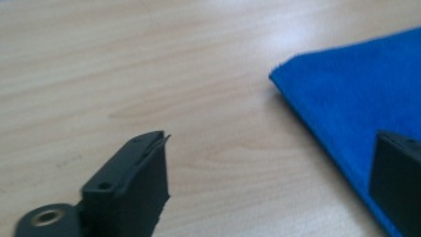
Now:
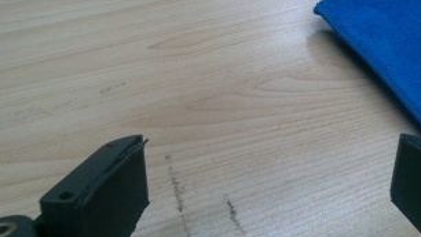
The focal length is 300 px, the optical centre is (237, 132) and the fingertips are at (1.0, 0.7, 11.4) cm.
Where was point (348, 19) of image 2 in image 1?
[299, 84]
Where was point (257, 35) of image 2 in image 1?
[215, 101]
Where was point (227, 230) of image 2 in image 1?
out of view
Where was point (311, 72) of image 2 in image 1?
[263, 140]
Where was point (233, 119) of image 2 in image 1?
[183, 194]
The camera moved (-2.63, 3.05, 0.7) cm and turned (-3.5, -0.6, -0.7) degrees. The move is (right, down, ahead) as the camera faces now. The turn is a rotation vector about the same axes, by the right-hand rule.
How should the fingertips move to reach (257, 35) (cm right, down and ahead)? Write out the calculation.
Same point in image 1: (215, 101)
Lens distortion: small
Without the rotation = (215, 101) rotated by (3.5, 0.6, 0.7) degrees = (218, 82)
Shift in y = 82 - 35 = 47 px
Pixels from centre = 82 - 132 = -50 px
Depth = (focal length · move down - pixels from centre · move ahead) / shift = (300 · 3.05 - (-50) · 0.7) / 47 = (915 - (-35)) / 47 = 950 / 47 = 20.2 cm
Right of the camera = (x - centre x) · depth / focal length = (257 - 237) · 20.2 / 300 = 1.3 cm
Down from the camera = (y - centre y) · depth / focal length = (35 - 132) · 20.2 / 300 = -6.5 cm
From the fingertips = (right, down, depth) - fingertips = (1.3, -6.5, 20.2) - (1.0, 0.7, 11.4) = (0.3, -7.2, 8.8) cm
Between the fingers? no
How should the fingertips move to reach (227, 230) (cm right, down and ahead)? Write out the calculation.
Same point in image 1: out of view, so can't triangulate
Depth by eye ≈ 12.7 cm
Right of the camera = (x - centre x) · depth / focal length = (227 - 237) · 12.7 / 300 = -0.4 cm
Down from the camera = (y - centre y) · depth / focal length = (230 - 132) · 12.7 / 300 = 4.1 cm
From the fingertips = (right, down, depth) - fingertips = (-0.4, 4.1, 12.7) - (1.0, 0.7, 11.4) = (-1.4, 3.4, 1.3) cm
Between the fingers? no
